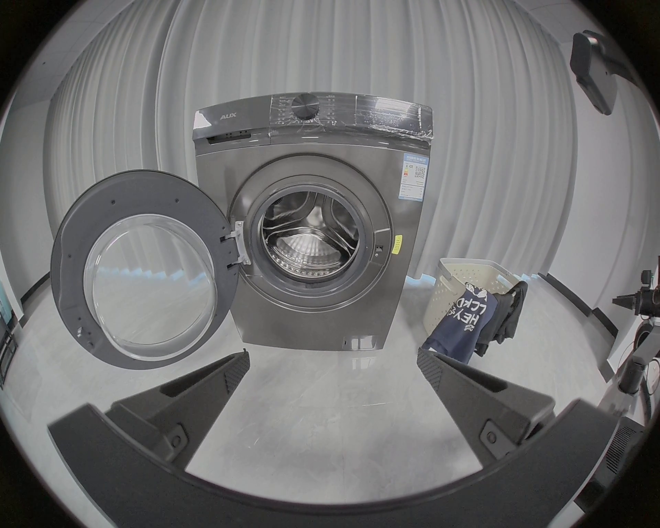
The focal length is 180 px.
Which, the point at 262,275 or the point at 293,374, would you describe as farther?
the point at 293,374

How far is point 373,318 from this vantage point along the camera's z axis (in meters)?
0.594

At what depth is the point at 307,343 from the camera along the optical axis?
26.00 inches

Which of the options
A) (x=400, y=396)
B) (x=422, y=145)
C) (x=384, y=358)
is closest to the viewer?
(x=422, y=145)

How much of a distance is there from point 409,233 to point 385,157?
20.4 centimetres

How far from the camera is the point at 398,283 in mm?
527

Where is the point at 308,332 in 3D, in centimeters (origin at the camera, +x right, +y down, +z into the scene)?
(-7.7, 25.2, 62.9)

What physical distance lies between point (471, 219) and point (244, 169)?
4.361 feet

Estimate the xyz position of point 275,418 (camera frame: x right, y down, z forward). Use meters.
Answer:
(-0.173, 0.495, 0.447)

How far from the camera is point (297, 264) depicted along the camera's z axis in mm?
724

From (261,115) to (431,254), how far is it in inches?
47.87

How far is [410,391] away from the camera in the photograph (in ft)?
1.754

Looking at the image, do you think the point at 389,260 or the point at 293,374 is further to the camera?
the point at 293,374

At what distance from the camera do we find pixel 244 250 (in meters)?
0.487

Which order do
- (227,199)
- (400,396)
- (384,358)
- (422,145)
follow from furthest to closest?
(384,358), (400,396), (227,199), (422,145)

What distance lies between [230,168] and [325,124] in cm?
25.0

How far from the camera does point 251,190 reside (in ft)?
1.342

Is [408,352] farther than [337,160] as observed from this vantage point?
Yes

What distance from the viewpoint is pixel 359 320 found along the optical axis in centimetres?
59.7

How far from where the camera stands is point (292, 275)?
59.4cm

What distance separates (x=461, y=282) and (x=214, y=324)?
0.801 metres

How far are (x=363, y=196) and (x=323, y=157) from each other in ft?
0.433

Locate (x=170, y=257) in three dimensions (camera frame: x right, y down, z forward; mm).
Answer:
(-312, -12, 279)
